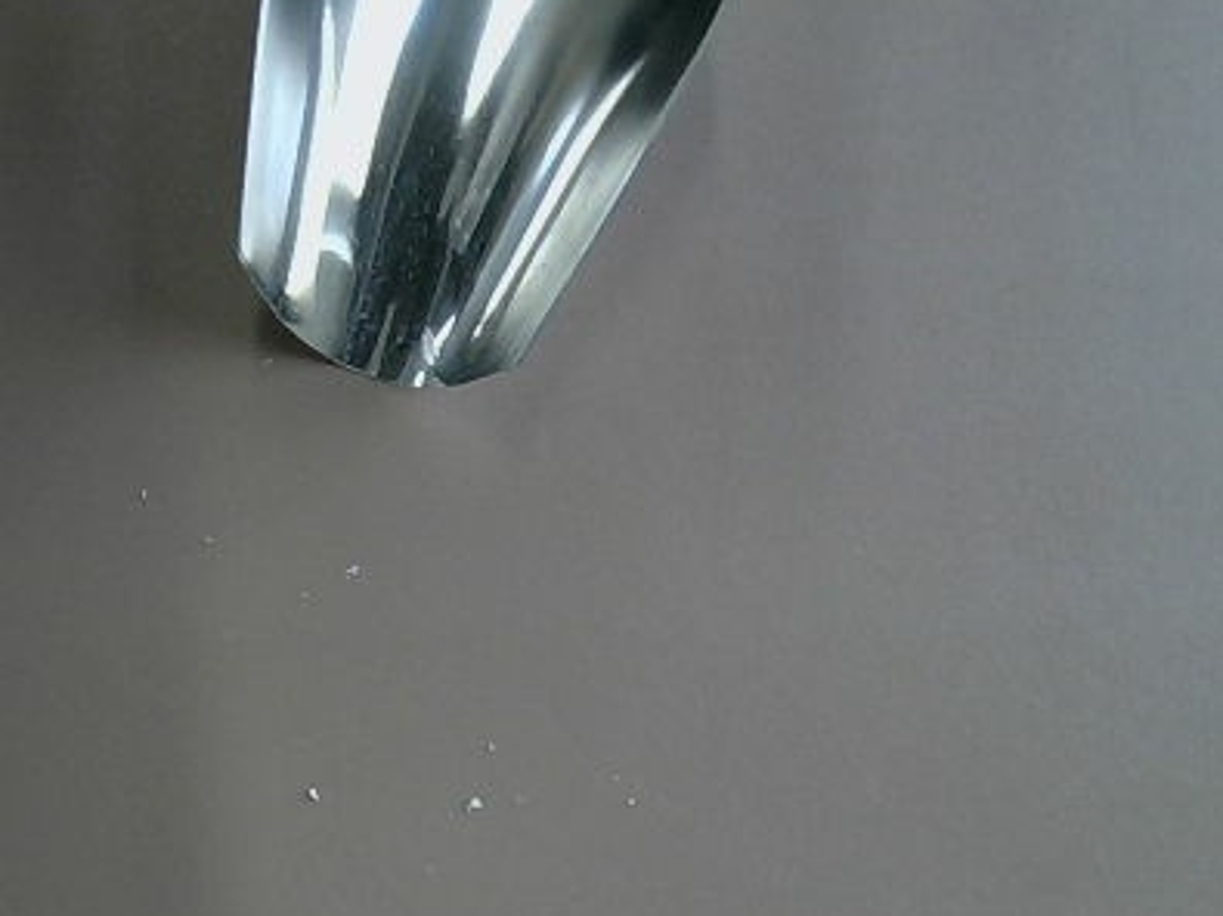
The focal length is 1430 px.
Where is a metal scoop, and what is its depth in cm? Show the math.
Location: (469, 63)
Edge pixels: (251, 109), (646, 145)
Size in the image = sqrt((646 - 251)**2 + (145 - 109)**2) = 397 px
True size ~ 8.4 cm
Distance from the camera = focal length * true size / size in the image = 1430 * 8.4 / 397 = 30.3 cm
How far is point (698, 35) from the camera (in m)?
0.298
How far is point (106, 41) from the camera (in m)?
0.334
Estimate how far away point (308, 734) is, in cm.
34.6
